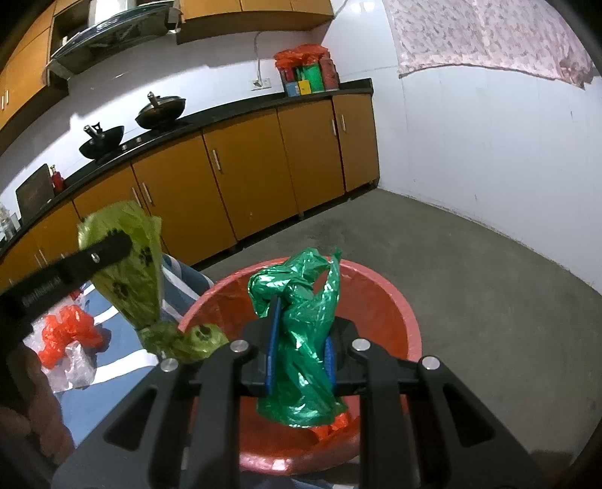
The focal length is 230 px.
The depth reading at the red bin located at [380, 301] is 25.7 cm.
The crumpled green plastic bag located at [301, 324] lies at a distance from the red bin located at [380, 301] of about 18.9 cm.
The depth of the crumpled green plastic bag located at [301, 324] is 9.7 cm.
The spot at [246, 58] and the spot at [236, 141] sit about 91.9 cm from each other.
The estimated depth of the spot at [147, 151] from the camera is 83.2 cm.
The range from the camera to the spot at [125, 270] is 12.9 cm.
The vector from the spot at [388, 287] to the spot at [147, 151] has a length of 110.3 cm.
